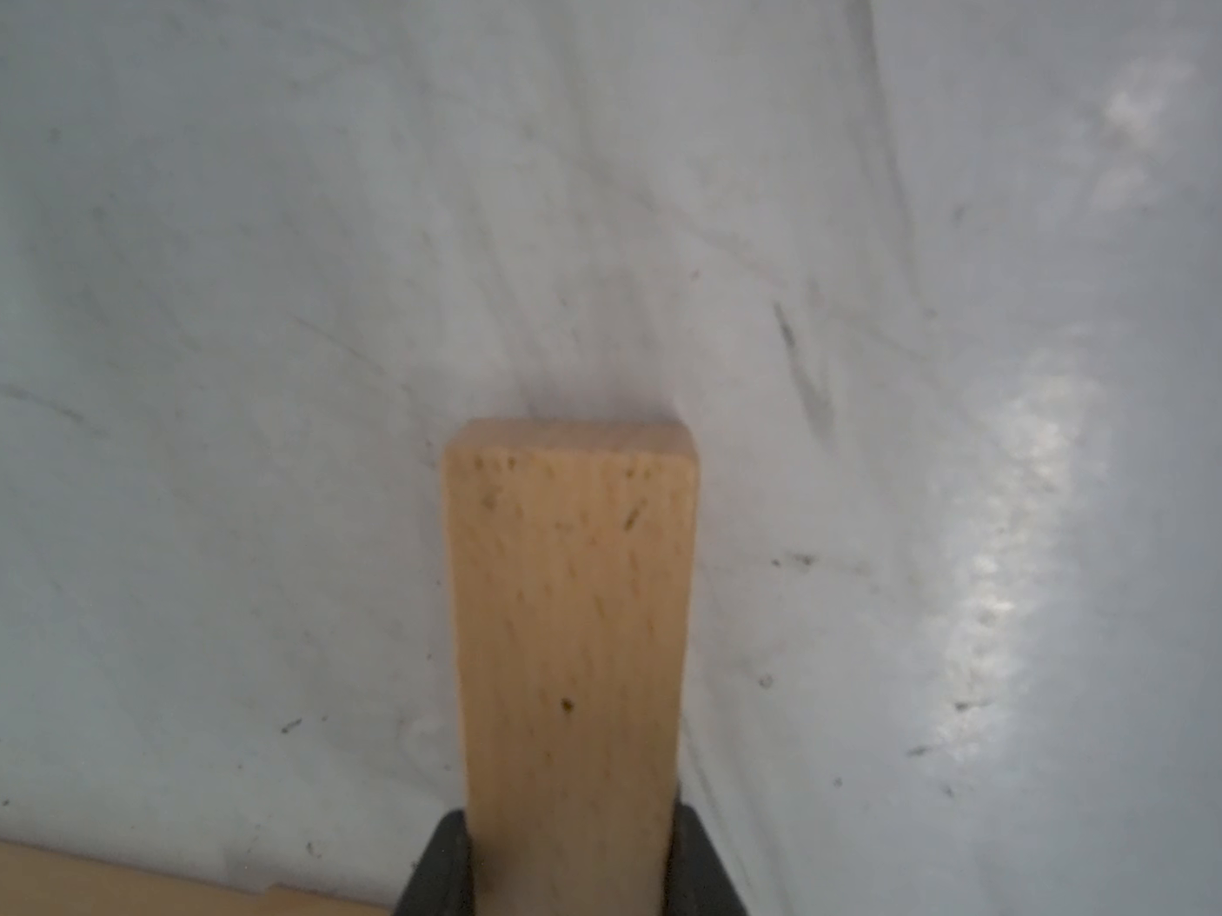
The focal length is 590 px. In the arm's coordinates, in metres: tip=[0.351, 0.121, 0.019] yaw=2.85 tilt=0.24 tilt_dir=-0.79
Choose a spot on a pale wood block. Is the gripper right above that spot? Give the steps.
Pale wood block: at (571, 619)
Where the gripper would land: (573, 840)
Error right in the image ≈ 0.001 m
Error up in the image ≈ 0.044 m
Image right, in the arm's axes = (cos(yaw), sin(yaw)) = (cos(2.85), sin(2.85)) = (-0.958, 0.287)
Image up, in the arm's axes = (-sin(yaw), cos(yaw)) = (-0.287, -0.958)
Move = error right × image right + error up × image up = 0.001 × (-0.958, 0.287) + 0.044 × (-0.287, -0.958) = (-0.014, -0.042) m
Target = tip + move = (0.351, 0.121) + (-0.014, -0.042) = (0.337, 0.079) m
Distance to move = √((-0.014)² + (-0.042)²) = 0.044 m
Lined up (within 0.02 m)? 0.044 ≥ 0.02, so no
